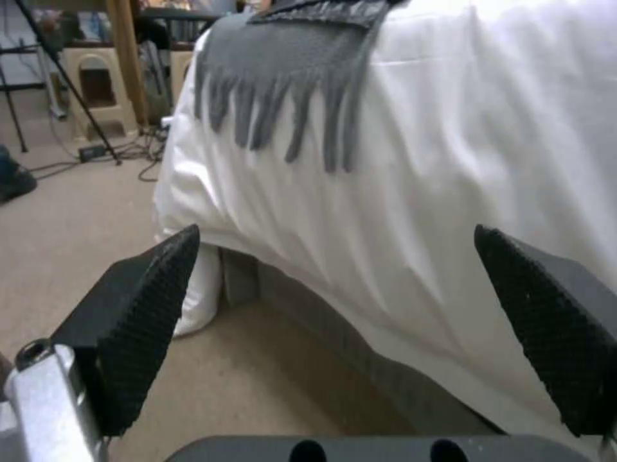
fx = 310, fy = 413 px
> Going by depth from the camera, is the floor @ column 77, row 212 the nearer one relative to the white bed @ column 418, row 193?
no
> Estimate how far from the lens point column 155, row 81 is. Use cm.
222.4 centimetres
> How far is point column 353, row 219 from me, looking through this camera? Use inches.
13.6 inches
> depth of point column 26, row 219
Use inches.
46.0 inches
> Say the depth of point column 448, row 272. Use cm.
27.3 centimetres
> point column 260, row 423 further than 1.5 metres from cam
no
